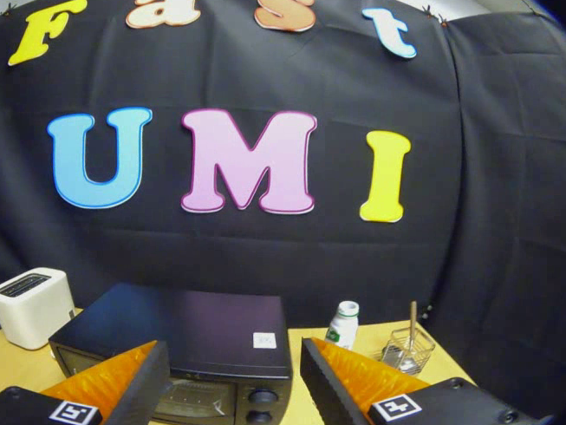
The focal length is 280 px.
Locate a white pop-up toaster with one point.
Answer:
(31, 307)

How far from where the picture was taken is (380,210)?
2.948ft

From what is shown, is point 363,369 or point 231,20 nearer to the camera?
point 363,369

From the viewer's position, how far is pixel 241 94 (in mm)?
768

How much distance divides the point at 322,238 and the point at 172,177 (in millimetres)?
490

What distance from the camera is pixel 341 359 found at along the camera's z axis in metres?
0.11

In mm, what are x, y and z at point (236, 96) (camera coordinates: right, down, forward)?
(-124, -393, 766)

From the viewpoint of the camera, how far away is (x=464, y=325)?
0.84m

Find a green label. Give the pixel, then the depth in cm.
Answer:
(334, 336), 52.0 cm

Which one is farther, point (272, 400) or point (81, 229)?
point (81, 229)

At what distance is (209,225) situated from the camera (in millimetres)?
784

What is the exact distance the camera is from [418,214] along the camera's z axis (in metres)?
0.93

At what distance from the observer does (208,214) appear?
2.560 ft

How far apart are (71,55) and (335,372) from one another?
1.14 metres

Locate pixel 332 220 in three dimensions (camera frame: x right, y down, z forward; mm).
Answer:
(152, 28, 861)

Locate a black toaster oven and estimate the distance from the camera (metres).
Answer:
(185, 337), 0.328 metres

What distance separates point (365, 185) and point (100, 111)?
86.3 centimetres

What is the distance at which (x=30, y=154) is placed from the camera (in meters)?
0.63

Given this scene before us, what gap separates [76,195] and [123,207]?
165mm

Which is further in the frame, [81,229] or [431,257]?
[431,257]

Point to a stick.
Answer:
(413, 321)
